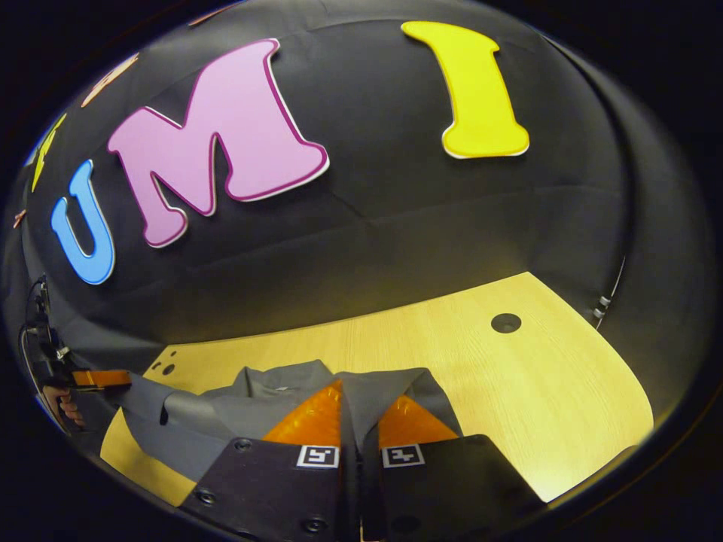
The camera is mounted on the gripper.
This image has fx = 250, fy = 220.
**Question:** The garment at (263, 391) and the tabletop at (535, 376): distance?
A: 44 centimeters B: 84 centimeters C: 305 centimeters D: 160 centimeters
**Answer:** A: 44 centimeters

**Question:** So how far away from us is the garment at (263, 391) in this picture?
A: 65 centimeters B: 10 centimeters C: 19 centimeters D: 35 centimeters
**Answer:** D: 35 centimeters

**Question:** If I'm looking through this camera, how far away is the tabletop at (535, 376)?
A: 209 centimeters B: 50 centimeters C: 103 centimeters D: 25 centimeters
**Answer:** D: 25 centimeters

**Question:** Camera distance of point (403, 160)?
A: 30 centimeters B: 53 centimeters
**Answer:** A: 30 centimeters

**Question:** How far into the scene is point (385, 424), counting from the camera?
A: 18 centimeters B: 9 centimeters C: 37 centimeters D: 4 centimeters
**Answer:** B: 9 centimeters

